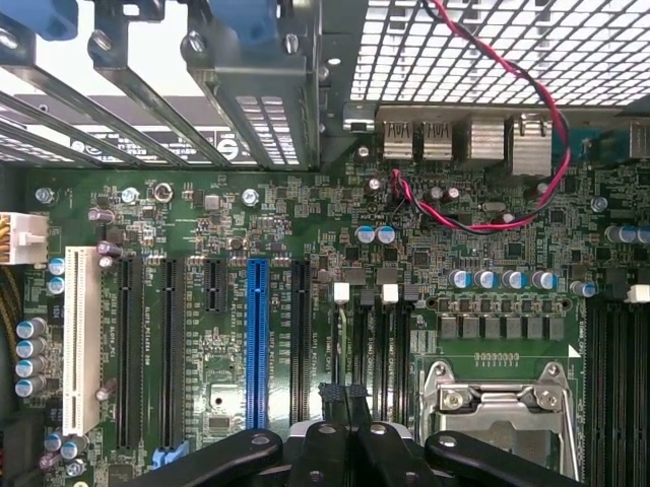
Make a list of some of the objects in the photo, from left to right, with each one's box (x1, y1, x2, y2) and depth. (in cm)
- white power connector: [0, 212, 49, 265], 17.8 cm
- silver cylindrical capacitor: [14, 375, 47, 398], 18.6 cm
- silver cylindrical capacitor: [15, 355, 47, 378], 18.6 cm
- silver cylindrical capacitor: [16, 337, 47, 358], 18.6 cm
- silver cylindrical capacitor: [16, 318, 47, 339], 18.6 cm
- silver cylindrical capacitor: [61, 436, 88, 461], 18.7 cm
- white expansion slot: [63, 247, 102, 435], 18.2 cm
- silver cylindrical capacitor: [87, 208, 115, 224], 18.5 cm
- silver cylindrical capacitor: [96, 240, 124, 258], 18.4 cm
- black memory slot: [116, 258, 143, 449], 18.6 cm
- black memory slot: [159, 259, 185, 448], 19.2 cm
- black expansion slot: [204, 259, 228, 314], 18.9 cm
- blue expansion slot: [246, 259, 269, 428], 18.9 cm
- black memory slot: [289, 261, 312, 424], 19.3 cm
- silver cylindrical capacitor: [448, 270, 471, 289], 18.9 cm
- silver cylindrical capacitor: [474, 270, 497, 289], 18.8 cm
- silver cylindrical capacitor: [502, 271, 525, 289], 18.9 cm
- silver cylindrical capacitor: [531, 271, 556, 290], 18.9 cm
- silver cylindrical capacitor: [570, 281, 597, 298], 19.2 cm
- silver cylindrical capacitor: [605, 226, 638, 244], 19.4 cm

